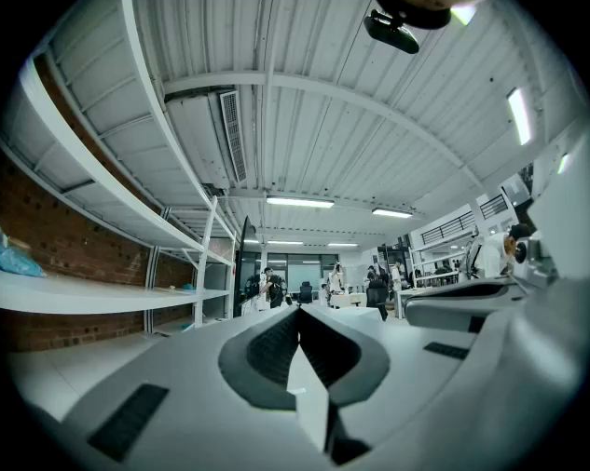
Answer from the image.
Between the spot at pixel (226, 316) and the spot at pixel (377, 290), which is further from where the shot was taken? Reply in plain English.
I think the spot at pixel (377, 290).
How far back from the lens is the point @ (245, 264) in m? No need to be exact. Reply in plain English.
Maybe 1.1 m.
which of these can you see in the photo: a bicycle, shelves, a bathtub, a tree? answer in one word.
shelves
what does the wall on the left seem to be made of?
reddish-brown brick
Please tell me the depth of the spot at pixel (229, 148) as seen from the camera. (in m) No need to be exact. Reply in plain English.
The spot at pixel (229, 148) sits about 1.4 m away.
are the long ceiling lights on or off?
the ceiling lights are on and glowing white.
